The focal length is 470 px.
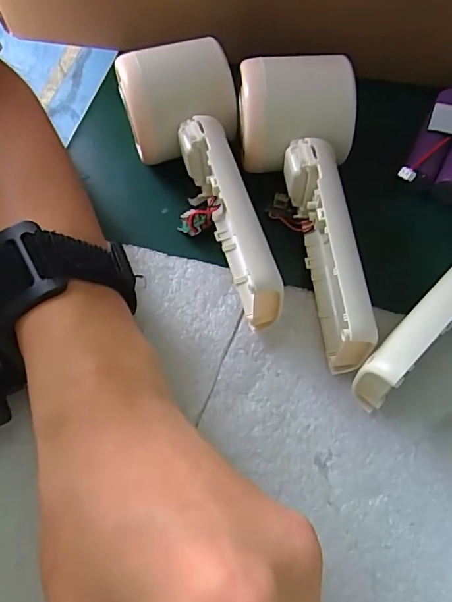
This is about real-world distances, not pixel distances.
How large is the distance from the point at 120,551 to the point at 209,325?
11.6 centimetres

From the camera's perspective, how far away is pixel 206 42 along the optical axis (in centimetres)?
24.2

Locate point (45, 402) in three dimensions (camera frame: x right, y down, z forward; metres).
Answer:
(-0.057, 0.032, 0.149)

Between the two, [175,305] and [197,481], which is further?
[175,305]

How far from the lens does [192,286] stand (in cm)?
23.0

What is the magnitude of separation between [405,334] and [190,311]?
0.097m

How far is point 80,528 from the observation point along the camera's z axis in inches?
4.94

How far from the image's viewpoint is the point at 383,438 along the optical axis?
195 mm

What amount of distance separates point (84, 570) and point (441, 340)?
0.170 m

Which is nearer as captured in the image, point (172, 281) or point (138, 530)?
point (138, 530)

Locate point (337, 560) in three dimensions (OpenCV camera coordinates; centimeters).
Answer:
(4.2, 9.9, 17.9)

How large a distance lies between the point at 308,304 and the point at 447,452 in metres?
0.086

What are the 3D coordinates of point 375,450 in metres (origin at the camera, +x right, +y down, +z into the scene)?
(0.062, 0.062, 0.193)

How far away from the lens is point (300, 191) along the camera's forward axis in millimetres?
231

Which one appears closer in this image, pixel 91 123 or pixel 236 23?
pixel 91 123

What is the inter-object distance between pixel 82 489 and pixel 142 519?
0.021 m

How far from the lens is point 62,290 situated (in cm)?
17.1

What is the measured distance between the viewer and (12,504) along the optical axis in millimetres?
194

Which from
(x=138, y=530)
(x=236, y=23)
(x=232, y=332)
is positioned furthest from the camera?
(x=236, y=23)

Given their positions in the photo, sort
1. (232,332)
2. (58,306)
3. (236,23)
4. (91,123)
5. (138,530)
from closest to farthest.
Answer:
(138,530) → (58,306) → (232,332) → (91,123) → (236,23)

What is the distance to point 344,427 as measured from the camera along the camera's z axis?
198 mm

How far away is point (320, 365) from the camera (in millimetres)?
211

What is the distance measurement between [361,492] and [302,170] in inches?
5.58
